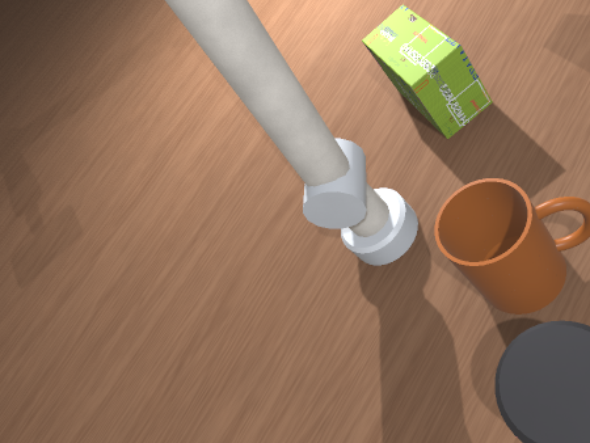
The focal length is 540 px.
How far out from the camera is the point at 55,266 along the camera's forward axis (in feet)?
3.217

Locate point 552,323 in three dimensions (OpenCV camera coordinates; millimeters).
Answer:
(149, 59, 306)

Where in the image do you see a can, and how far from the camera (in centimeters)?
[581,405], 27.5 centimeters

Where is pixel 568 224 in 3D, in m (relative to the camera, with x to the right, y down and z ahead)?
(0.230, 0.003, 0.441)

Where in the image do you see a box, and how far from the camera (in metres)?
(428, 70), 0.509 metres

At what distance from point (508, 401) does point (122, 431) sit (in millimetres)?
498

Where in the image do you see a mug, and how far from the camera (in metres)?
[494, 228], 0.452 metres

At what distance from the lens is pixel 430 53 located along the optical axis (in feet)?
1.703

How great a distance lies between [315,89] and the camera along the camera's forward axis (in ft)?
2.529

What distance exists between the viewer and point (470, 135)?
55.3 centimetres

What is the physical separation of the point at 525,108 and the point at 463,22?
18.1 cm

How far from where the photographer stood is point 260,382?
0.564m

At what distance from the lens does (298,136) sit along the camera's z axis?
0.416 m

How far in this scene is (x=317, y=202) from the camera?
1.532 feet

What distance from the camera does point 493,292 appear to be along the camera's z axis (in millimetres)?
407
